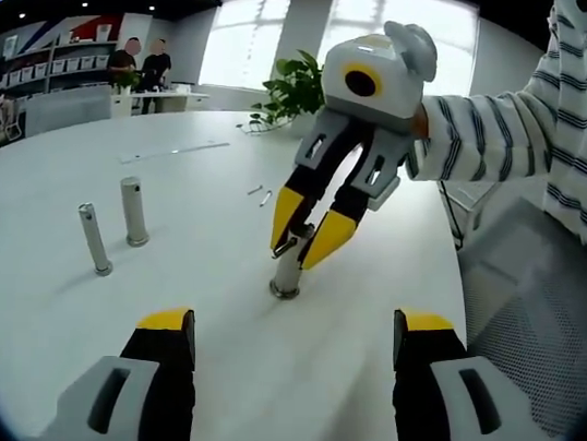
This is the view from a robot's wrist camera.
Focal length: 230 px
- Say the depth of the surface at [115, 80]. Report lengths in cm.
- 196.1 cm or so.
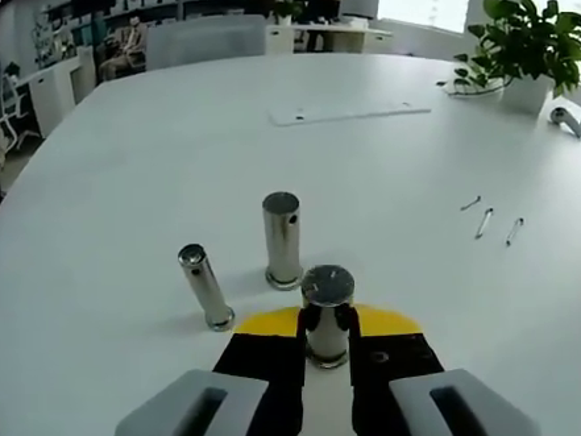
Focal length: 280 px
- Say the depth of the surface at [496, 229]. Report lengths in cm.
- 21.1 cm or so.
